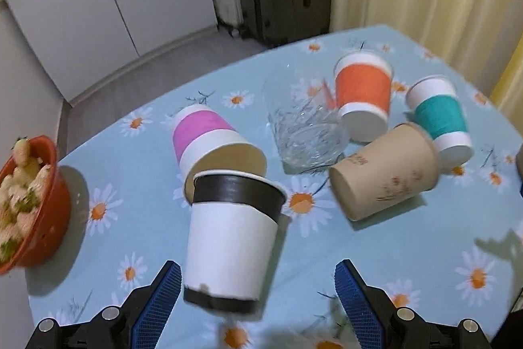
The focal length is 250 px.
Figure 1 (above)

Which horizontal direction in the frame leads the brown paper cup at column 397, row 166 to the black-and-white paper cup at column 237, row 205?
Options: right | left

left

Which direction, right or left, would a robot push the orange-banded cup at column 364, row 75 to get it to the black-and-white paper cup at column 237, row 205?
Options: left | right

left

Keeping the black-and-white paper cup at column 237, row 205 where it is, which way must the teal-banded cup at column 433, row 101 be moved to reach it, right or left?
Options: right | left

left

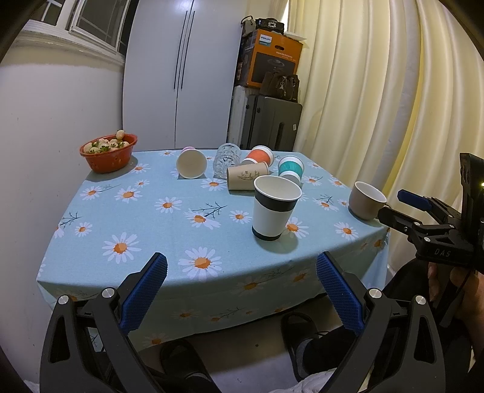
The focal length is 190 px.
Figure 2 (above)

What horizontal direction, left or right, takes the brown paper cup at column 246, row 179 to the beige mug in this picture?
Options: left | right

right

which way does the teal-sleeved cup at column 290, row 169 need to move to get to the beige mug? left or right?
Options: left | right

right

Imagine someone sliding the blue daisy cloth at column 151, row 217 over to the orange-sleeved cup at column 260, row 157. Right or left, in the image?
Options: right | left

right

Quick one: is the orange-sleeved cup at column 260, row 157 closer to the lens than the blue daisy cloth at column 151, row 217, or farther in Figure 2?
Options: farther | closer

farther

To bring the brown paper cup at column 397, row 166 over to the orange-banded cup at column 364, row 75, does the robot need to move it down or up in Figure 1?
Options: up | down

up

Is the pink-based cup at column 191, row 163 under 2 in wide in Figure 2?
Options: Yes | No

No

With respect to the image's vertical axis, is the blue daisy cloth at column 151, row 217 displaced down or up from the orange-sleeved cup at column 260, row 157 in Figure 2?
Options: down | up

down

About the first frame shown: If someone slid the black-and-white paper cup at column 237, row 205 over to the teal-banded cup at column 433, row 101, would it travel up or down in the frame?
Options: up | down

up

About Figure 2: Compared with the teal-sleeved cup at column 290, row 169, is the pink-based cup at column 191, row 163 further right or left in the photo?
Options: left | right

left

